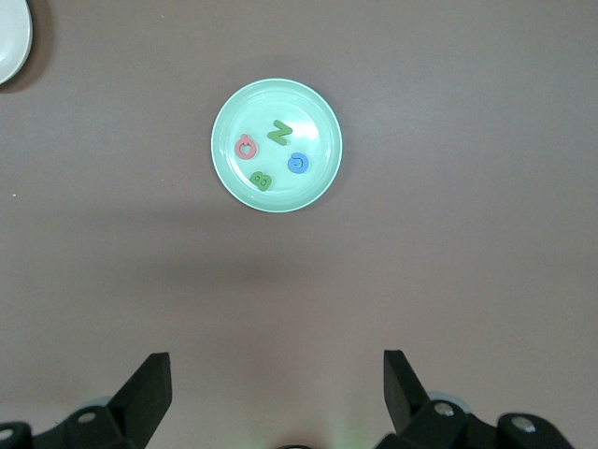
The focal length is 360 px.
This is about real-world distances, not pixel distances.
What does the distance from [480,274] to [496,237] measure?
0.219ft

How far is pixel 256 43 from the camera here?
54.2 cm

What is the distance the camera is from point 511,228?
0.58 m

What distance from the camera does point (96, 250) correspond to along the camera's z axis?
60.9 cm

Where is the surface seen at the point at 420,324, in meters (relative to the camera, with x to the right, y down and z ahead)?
(0.204, 0.168, 0.618)

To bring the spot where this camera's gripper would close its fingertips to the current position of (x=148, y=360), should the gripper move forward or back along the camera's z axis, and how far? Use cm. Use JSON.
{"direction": "back", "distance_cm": 2.4}

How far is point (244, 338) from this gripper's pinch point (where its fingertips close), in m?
0.49

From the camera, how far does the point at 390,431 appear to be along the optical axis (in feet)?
2.16

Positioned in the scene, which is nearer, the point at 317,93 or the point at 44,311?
the point at 317,93

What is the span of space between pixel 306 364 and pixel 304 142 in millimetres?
381

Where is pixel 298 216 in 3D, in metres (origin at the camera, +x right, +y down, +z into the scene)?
(-0.004, -0.015, 0.589)

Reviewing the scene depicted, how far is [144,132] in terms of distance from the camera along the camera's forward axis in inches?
22.47

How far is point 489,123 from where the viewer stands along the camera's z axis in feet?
1.81

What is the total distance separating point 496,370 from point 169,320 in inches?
22.86

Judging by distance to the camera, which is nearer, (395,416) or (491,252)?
(395,416)

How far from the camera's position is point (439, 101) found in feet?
1.80

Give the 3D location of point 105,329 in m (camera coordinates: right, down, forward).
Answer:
(-0.347, 0.183, 0.634)

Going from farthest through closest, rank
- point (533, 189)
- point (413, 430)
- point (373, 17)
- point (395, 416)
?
point (533, 189) → point (373, 17) → point (395, 416) → point (413, 430)

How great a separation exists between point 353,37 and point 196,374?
61.8 centimetres

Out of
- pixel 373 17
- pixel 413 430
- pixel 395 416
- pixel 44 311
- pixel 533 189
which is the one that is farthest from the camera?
pixel 44 311

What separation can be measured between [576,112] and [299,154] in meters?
0.43

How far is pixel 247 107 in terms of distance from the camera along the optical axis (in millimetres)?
553

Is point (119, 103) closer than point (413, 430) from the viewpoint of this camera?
No

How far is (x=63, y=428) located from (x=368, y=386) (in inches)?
24.37

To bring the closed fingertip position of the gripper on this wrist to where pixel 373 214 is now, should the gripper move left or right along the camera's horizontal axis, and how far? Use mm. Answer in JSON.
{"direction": "right", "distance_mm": 127}

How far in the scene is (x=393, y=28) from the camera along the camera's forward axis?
0.53m

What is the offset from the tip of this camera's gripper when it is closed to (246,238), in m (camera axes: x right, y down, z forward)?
(-0.080, -0.038, 0.435)
